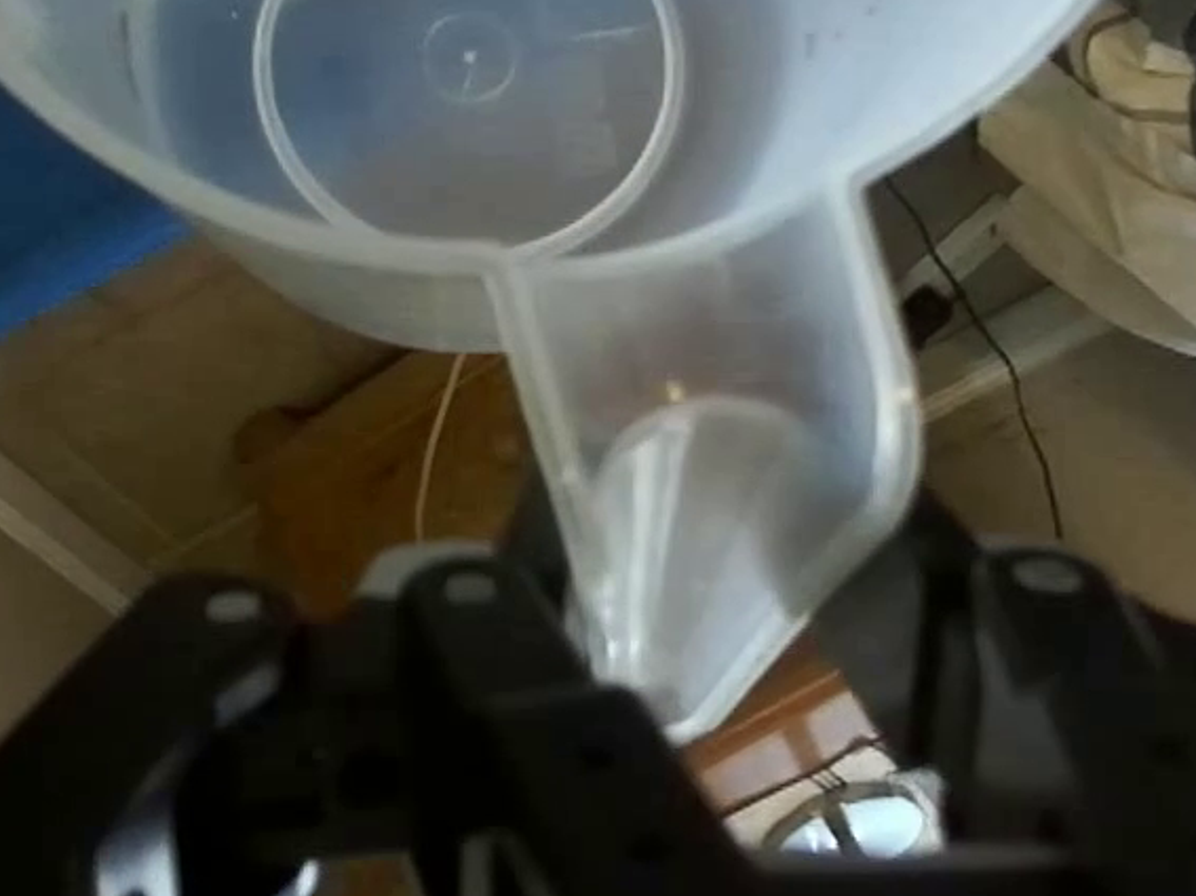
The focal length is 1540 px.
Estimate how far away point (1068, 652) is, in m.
0.112
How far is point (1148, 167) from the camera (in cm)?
108.1
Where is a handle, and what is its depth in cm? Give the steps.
Position in the image: (709, 359)
Opposite edges: (555, 511), (919, 417)
Size in pixels = √((919 − 555)² + (511 − 417)²) = 376 px
True size ≈ 3.5 cm
Distance = focal length × true size ÷ size in pixels = 1540 × 3.5 ÷ 376 = 14.3 cm
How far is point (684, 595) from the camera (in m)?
0.140
